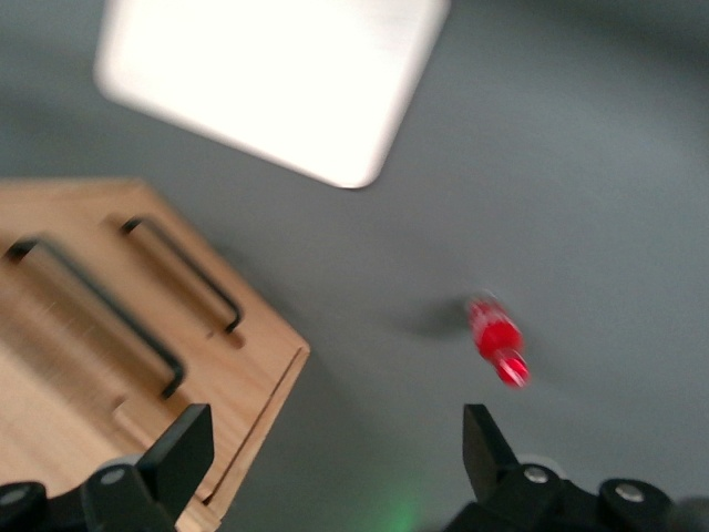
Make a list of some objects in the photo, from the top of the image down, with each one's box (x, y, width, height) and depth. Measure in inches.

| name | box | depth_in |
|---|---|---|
| white rectangular tray | [95, 0, 354, 187] | 21.4 |
| wooden drawer cabinet | [0, 180, 309, 351] | 14.0 |
| red bottle | [467, 295, 63, 93] | 19.2 |

